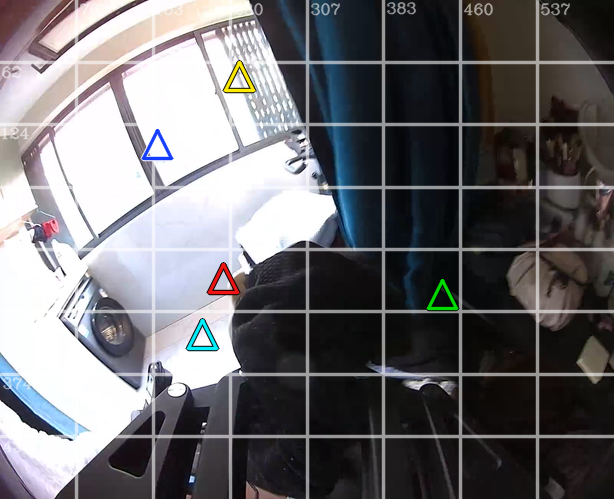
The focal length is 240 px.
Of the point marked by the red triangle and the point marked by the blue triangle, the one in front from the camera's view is the point marked by the blue triangle.
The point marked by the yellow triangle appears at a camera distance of 1.32 metres.
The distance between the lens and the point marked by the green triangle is 0.49 metres.
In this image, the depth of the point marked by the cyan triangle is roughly 1.63 metres.
